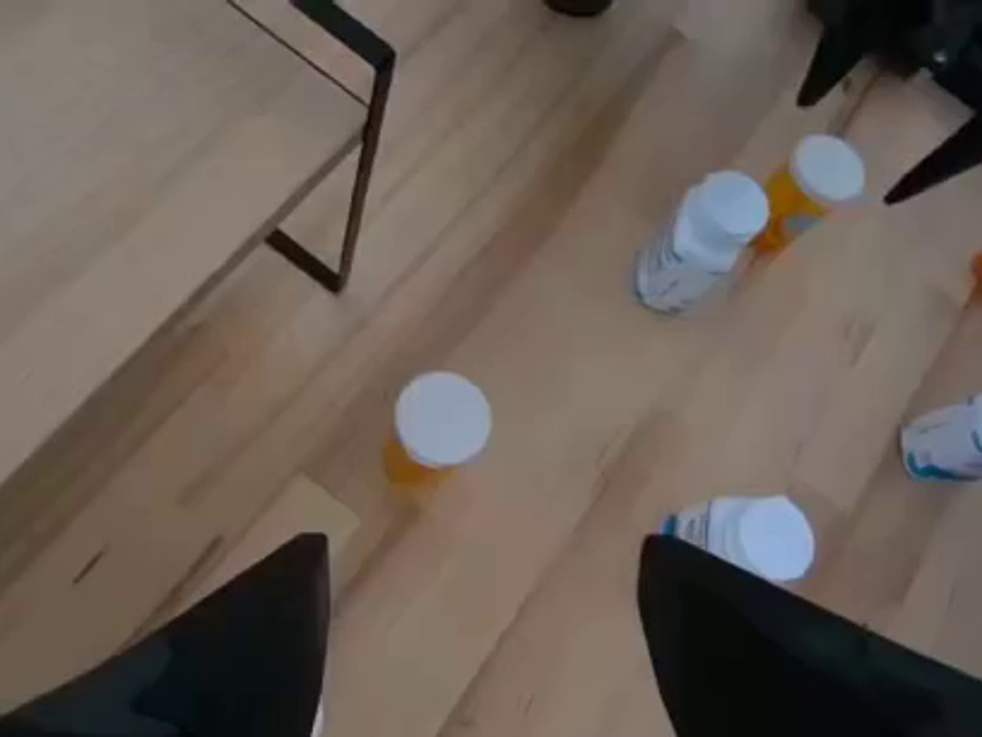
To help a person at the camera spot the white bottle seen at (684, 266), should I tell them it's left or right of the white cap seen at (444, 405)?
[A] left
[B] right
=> [B]
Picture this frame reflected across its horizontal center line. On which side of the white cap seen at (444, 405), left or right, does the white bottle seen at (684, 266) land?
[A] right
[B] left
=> [A]
